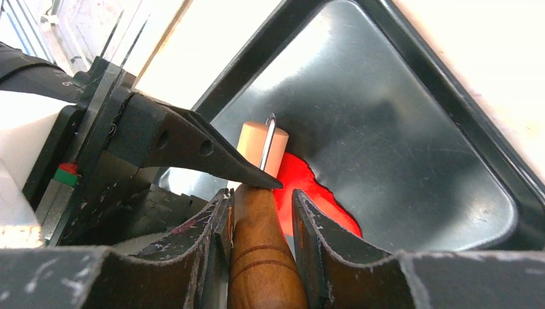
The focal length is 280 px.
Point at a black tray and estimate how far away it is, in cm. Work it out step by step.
Pixel: (400, 144)
Edges: (343, 206), (453, 76)
Size in pixels = sqrt((453 - 343)^2 + (206 - 76)^2) = 170 px
True size: about 12.3 cm
Distance from the camera = focal length * true size / size in pixels = 280 * 12.3 / 170 = 20.3 cm
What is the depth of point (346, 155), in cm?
22.7
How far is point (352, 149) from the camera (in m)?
0.224
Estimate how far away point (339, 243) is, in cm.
7.8
